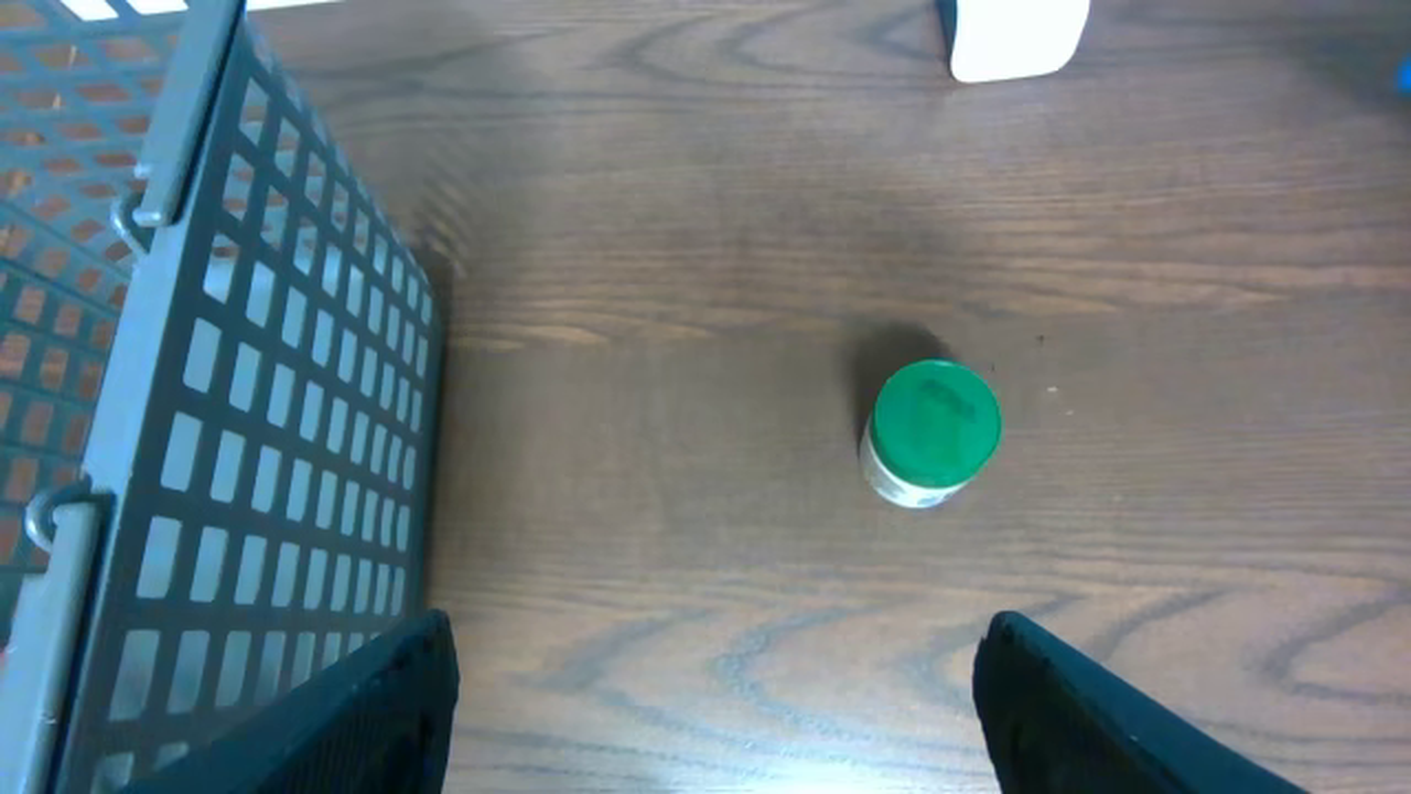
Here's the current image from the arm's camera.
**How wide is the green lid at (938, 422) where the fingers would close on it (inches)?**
My estimate is 2.4 in.

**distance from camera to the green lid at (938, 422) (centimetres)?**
The camera is 37.2 cm from the green lid at (938, 422).

